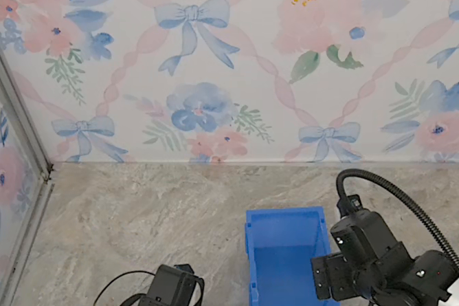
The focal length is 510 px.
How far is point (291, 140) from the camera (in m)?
1.208
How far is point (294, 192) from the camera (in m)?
1.184
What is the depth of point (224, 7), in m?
0.963
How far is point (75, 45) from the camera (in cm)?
102.0
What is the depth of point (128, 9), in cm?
96.4
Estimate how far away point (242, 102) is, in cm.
113.8
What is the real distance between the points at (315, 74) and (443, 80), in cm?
27.4
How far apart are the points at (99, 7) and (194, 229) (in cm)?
47.2
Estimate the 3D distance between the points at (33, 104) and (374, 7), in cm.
74.4
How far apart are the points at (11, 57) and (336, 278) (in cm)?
78.9
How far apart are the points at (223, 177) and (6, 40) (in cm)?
52.4
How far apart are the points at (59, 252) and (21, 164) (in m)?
0.255
